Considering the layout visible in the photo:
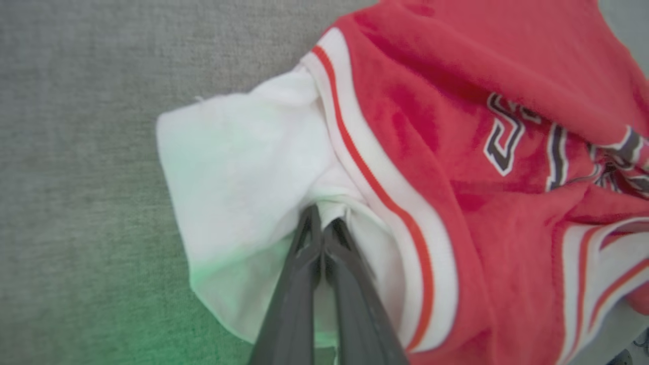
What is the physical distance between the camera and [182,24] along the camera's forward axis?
0.319 ft

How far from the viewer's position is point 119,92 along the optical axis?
8.5cm

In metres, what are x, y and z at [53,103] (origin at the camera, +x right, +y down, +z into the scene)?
(-0.095, -0.026, 0.083)

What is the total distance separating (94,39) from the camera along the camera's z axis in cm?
8.9

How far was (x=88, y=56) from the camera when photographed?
0.285 feet

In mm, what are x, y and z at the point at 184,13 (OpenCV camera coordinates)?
(-57, -66, 99)

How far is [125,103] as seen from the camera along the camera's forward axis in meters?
0.084

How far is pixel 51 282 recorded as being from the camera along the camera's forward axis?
0.075 m

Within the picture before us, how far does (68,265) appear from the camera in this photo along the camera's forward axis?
0.243 feet

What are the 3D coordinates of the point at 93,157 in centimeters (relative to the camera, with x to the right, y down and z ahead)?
(-7.5, -0.6, 7.8)

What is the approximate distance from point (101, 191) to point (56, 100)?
39mm

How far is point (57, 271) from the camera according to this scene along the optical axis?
0.075 m

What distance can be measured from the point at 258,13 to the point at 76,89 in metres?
0.075

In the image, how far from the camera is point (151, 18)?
9.5cm
